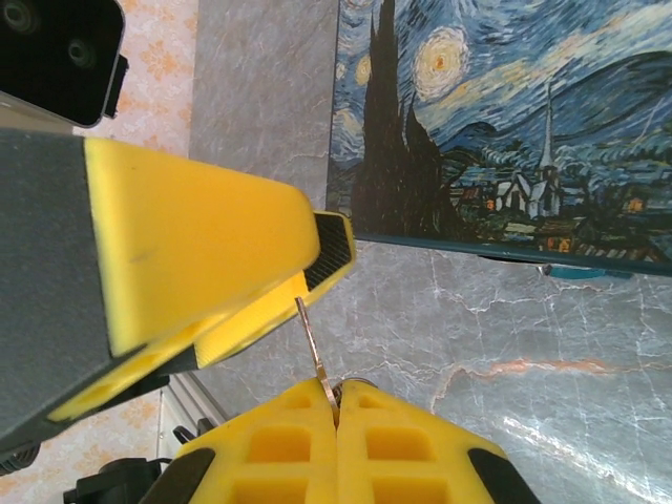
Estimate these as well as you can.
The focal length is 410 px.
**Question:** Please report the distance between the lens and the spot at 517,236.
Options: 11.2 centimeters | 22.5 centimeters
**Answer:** 11.2 centimeters

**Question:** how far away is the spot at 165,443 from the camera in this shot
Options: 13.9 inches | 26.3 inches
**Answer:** 26.3 inches

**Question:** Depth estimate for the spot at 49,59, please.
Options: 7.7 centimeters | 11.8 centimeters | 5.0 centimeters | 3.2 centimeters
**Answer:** 11.8 centimeters

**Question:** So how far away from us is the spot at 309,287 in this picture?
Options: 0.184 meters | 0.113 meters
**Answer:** 0.113 meters

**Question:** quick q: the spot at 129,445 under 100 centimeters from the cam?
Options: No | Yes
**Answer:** Yes

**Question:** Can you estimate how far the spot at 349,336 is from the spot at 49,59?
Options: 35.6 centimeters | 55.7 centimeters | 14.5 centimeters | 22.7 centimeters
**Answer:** 22.7 centimeters

